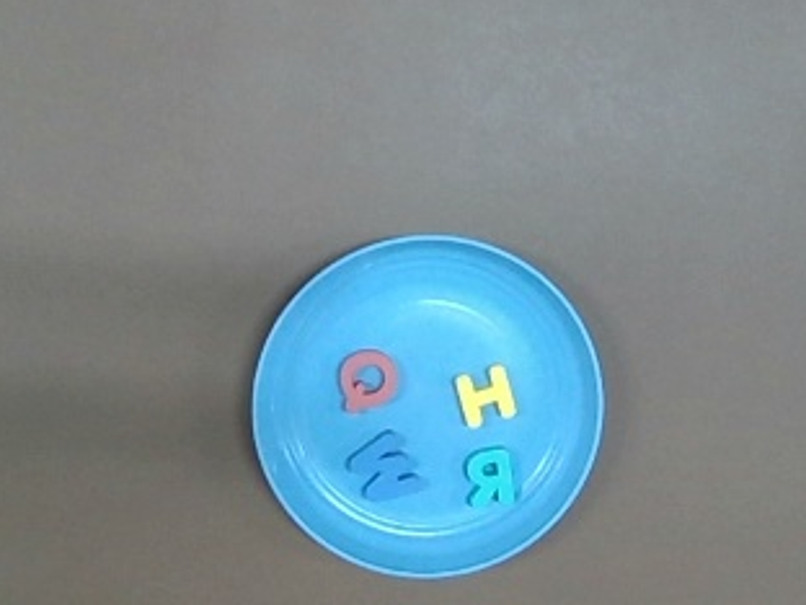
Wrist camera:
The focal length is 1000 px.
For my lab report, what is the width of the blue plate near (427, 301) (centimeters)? About 19.8 centimeters, judging by the image.
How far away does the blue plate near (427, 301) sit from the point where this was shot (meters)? Looks like 0.569 meters.
